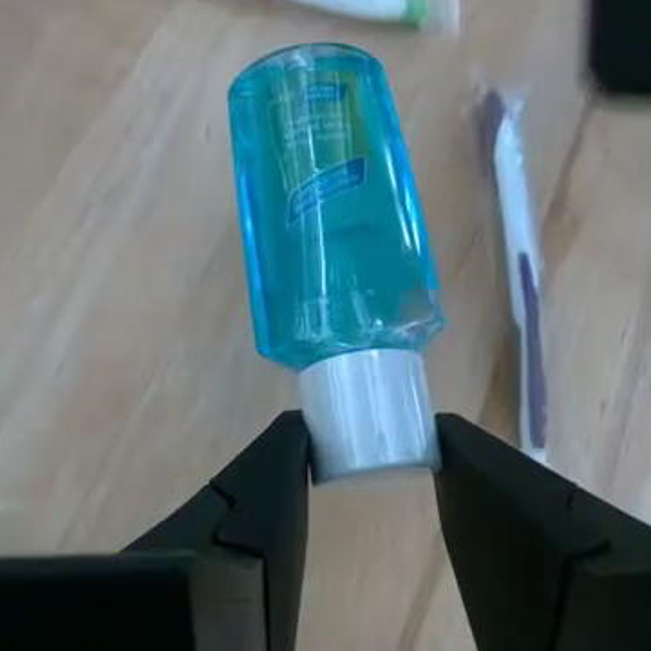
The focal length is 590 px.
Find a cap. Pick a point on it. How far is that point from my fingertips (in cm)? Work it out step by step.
Where the fingertips would meet: pixel (371, 433), depth ≈ 11.0 cm
Cap: pixel (367, 407), depth ≈ 9.4 cm
Forward = object depth − fingertip depth = 9.4 − 11.0 = -1.6 cm
Right of the fingertips ≈ -0.2 cm
Down from the fingertips ≈ -0.7 cm
Total distance = √(forward² + right² + down²) = √((-1.6)² + (-0.2)² + (-0.7)²) = 1.8 cm
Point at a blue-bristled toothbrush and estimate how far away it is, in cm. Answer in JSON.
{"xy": [500, 132], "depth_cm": 19.5}
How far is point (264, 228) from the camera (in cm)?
11.0
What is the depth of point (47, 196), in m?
0.153
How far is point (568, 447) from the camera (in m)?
0.188
